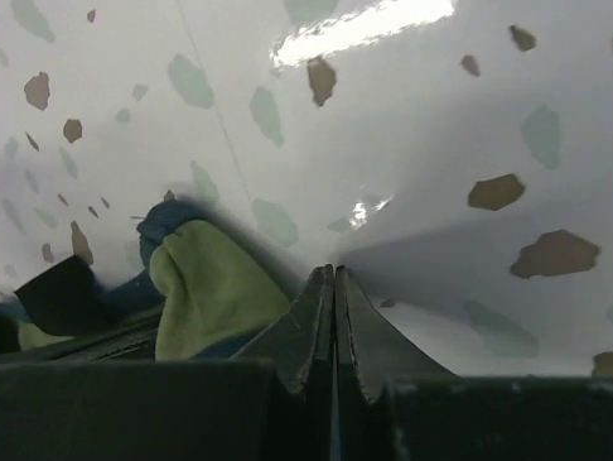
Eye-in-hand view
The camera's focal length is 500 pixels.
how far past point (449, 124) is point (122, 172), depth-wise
Around 7.5 centimetres

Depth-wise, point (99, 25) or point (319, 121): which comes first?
Point (319, 121)

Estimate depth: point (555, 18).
Around 9.3 centimetres

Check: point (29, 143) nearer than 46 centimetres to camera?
Yep

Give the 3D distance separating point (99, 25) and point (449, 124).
Around 11.9 centimetres

